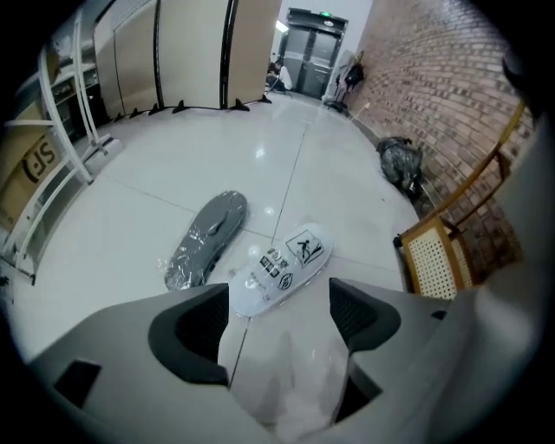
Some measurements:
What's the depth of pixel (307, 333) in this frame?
About 207 mm from the camera.
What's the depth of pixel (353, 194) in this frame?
About 426 mm from the camera.
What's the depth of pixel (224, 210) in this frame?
About 310 mm from the camera.
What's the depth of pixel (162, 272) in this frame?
About 230 mm from the camera.
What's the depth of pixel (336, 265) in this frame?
About 293 mm from the camera.
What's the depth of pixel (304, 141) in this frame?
About 609 mm from the camera.
